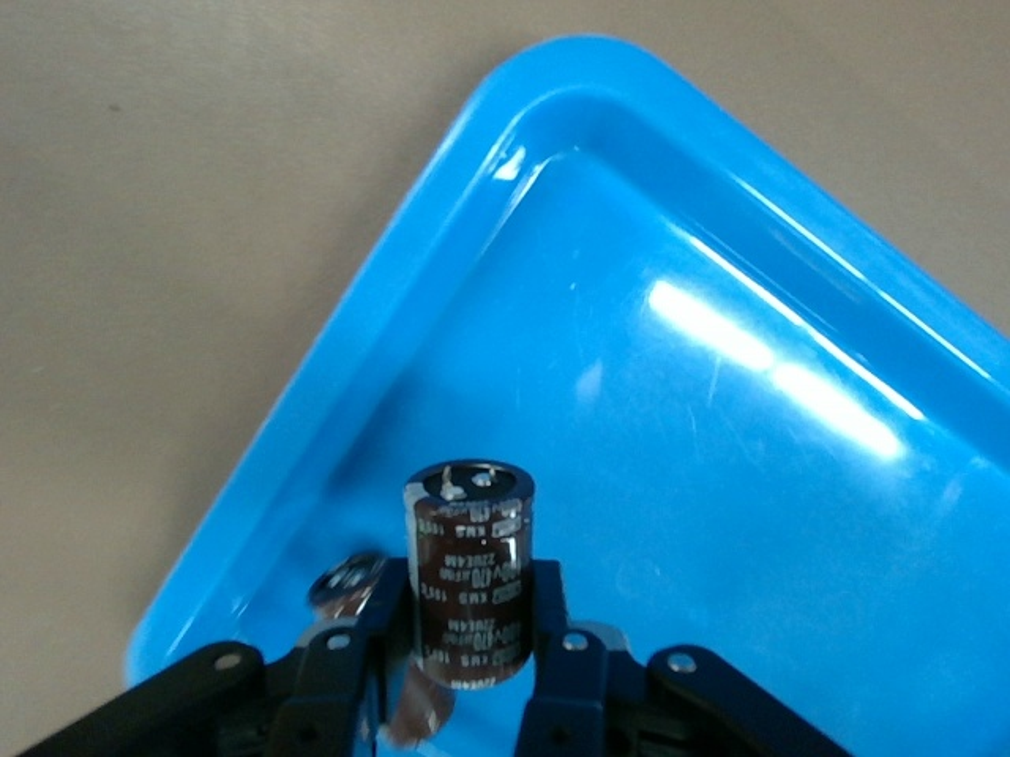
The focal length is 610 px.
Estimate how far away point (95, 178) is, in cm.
18.9
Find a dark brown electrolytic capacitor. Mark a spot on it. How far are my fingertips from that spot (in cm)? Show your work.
Where the fingertips would meet: at (471, 616), depth ~ 16.4 cm
Dark brown electrolytic capacitor: at (471, 568), depth ~ 13.4 cm
Ahead = object depth - fingertip depth = 13.4 - 16.4 = -3.0 cm
Right of the fingertips ~ 0.2 cm
Down from the fingertips ~ -2.2 cm
Total distance = sqrt(ahead**2 + right**2 + down**2) = sqrt((-3.0)**2 + 0.2**2 + (-2.2)**2) = 3.7 cm
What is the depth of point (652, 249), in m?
0.19
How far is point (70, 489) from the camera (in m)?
0.21
